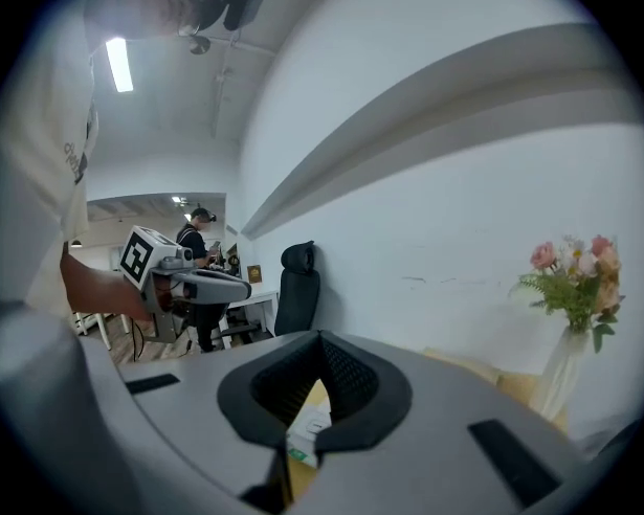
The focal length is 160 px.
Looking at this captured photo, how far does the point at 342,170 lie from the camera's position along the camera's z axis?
64.8 centimetres

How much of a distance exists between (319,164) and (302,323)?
0.74 meters

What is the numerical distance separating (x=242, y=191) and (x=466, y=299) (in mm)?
2299

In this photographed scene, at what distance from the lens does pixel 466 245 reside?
0.32 meters

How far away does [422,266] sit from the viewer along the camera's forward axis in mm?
426

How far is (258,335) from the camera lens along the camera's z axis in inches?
83.36

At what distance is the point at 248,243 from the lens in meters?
2.35

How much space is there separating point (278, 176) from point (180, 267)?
2.617 ft

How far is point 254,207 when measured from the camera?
4.286 feet

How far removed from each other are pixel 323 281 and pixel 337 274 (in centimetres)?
13.4

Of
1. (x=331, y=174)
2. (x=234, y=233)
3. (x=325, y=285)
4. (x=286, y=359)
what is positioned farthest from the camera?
(x=234, y=233)

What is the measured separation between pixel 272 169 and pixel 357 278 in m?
0.83

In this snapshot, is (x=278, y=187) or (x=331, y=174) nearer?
(x=331, y=174)

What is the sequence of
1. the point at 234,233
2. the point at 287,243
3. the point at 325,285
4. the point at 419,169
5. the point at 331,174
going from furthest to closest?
the point at 234,233 > the point at 287,243 > the point at 325,285 > the point at 331,174 > the point at 419,169

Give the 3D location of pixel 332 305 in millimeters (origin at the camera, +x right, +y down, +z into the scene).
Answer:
(54, 249, 805)

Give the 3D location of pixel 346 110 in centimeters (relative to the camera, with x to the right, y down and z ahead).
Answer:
(7.3, -45.5, 38.0)

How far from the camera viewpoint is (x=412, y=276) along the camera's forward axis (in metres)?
0.46

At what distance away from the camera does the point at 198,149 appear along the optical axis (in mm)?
1879

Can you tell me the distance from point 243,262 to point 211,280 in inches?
93.14

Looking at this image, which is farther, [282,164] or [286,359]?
[282,164]

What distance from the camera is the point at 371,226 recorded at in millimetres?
568

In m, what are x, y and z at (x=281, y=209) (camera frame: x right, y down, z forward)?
(-0.333, -0.388, 1.239)
